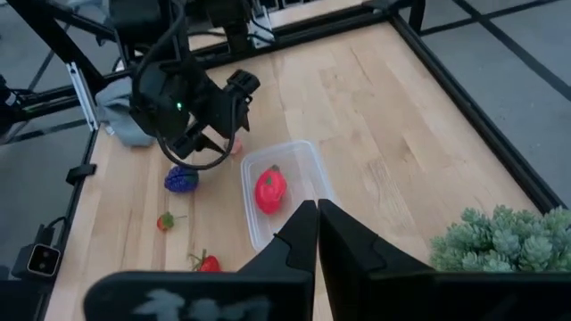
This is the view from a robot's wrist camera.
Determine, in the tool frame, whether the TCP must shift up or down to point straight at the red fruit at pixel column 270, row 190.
down
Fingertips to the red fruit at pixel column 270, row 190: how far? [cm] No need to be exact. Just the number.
32
